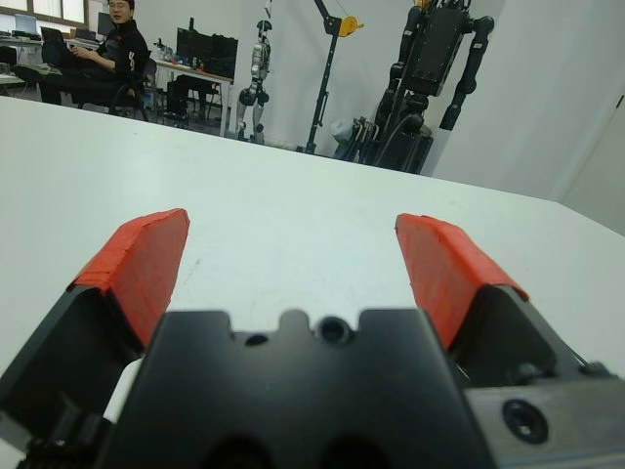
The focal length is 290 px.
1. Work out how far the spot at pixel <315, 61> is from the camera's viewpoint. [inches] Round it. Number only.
88
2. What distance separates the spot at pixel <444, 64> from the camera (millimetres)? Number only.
1394
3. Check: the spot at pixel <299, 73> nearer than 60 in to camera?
No
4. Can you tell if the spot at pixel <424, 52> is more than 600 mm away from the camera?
Yes
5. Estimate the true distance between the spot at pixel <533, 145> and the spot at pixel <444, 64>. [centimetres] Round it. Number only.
139
